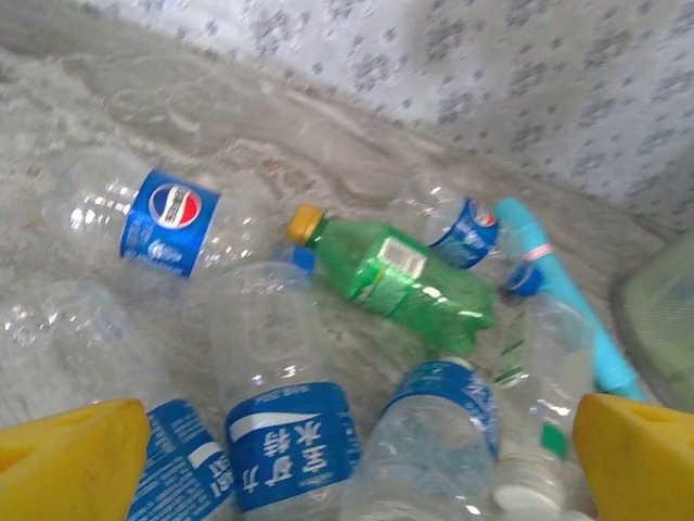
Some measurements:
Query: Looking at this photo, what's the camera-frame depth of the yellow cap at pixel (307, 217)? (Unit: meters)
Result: The depth is 0.295 meters.
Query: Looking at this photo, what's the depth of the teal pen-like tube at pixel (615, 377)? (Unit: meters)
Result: The depth is 0.369 meters.
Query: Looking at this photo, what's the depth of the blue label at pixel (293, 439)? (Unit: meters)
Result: The depth is 0.189 meters.
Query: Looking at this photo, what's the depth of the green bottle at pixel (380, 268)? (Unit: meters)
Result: The depth is 0.283 meters.
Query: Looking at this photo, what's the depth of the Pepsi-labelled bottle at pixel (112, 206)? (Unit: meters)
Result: The depth is 0.230 meters.
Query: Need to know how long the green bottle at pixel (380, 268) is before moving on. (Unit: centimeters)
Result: 15.7 centimeters.
